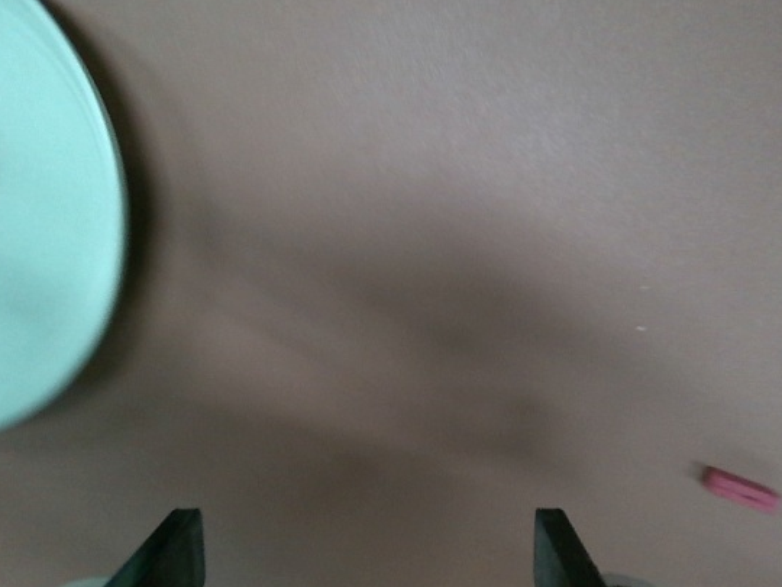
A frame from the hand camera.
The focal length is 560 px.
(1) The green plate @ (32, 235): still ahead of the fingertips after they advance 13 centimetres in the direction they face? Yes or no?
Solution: no
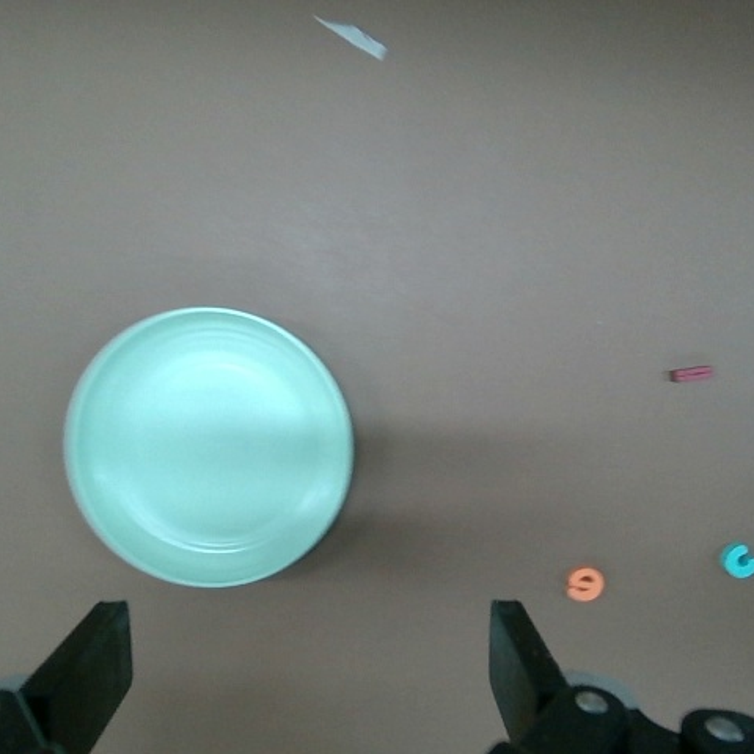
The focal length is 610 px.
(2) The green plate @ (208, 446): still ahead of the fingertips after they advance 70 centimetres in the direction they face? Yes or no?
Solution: no
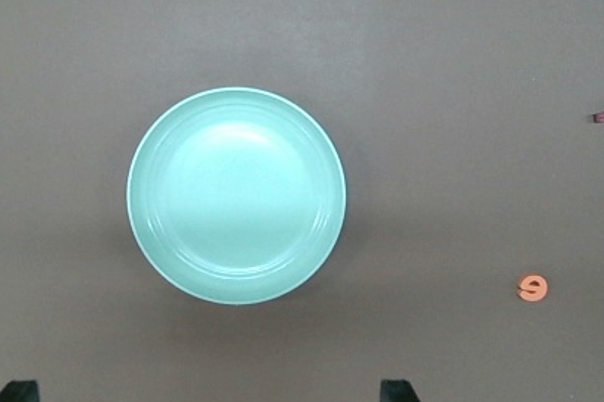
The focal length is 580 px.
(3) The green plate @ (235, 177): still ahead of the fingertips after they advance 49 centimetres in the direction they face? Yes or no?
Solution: no
